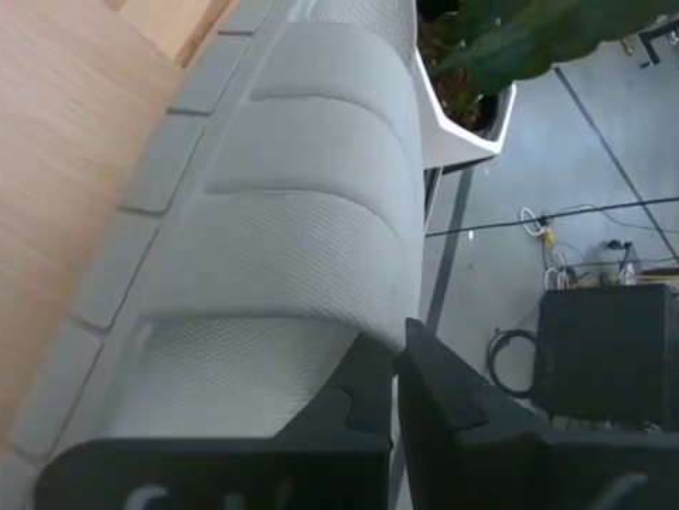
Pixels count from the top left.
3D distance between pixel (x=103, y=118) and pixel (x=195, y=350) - 0.094 m
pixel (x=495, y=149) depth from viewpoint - 0.345 m
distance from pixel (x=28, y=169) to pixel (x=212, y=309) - 0.092 m
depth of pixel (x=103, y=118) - 0.160 m
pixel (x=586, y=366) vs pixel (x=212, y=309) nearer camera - Pixel (x=212, y=309)
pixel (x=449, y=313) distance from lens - 1.825 m
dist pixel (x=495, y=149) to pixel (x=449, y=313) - 1.547 m
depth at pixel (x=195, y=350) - 0.120 m
